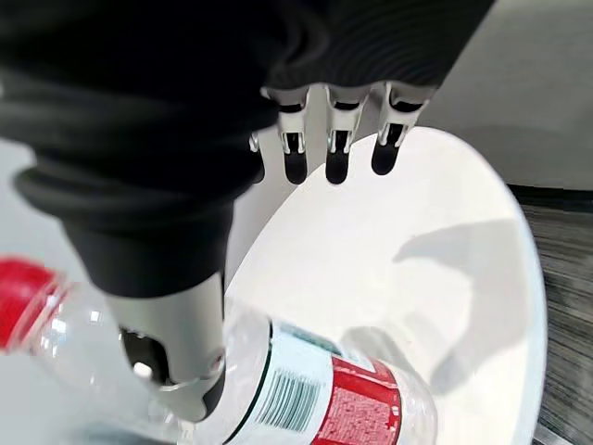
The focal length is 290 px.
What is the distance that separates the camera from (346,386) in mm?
141

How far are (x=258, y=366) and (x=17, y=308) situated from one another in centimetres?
8.9

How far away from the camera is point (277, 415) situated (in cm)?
12.2

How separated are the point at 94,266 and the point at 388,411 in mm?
155

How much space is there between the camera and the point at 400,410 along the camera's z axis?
0.155m

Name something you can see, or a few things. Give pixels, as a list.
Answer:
- bottle (316, 395)

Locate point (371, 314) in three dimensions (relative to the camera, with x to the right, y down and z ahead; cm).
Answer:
(7.9, 7.0, 26.1)

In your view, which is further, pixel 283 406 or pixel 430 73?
pixel 283 406

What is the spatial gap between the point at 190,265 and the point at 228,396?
3.13 inches

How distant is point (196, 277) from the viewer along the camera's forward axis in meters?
0.063

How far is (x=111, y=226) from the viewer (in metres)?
0.051

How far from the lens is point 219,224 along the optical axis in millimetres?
61

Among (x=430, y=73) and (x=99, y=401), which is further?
(x=99, y=401)

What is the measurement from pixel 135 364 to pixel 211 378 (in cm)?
2.1

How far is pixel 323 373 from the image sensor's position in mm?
136

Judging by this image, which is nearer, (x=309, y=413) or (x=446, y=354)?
(x=309, y=413)

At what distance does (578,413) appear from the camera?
1.721 feet

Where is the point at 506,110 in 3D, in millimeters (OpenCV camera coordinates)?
(331, -186, 433)
